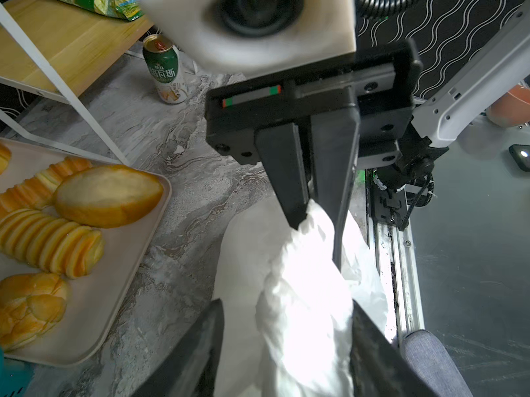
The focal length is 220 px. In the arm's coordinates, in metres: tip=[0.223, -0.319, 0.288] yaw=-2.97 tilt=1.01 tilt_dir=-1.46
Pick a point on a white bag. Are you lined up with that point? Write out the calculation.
White bag: at (299, 349)
Where the gripper would land if lowered straight down: (282, 314)
Error right in the image ~ 0.004 m
Error up in the image ~ -0.010 m
Image right, in the arm's axes = (cos(yaw), sin(yaw)) = (cos(-2.97), sin(-2.97)) = (-0.985, -0.171)
Image up, in the arm's axes = (-sin(yaw), cos(yaw)) = (0.171, -0.985)
Move = error right * image right + error up * image up = 0.004 * (-0.985, -0.171) + (-0.010) * (0.171, -0.985) = (-0.006, 0.009) m
Target = tip + move = (0.223, -0.319) + (-0.006, 0.009) = (0.217, -0.310) m
Length of the move = sqrt((-0.006)**2 + 0.009**2) = 0.011 m
Lined up (within 0.02 m)? 0.011 < 0.02, so yes
